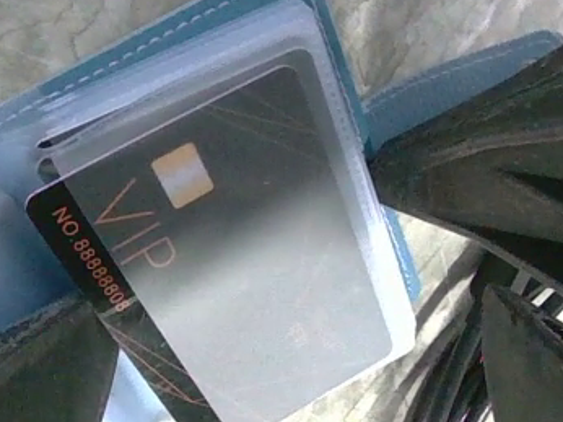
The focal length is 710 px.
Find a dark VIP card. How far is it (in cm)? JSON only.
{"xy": [225, 282], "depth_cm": 14.8}
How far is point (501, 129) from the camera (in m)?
0.137
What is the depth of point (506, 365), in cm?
12.4
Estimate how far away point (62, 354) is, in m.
0.116
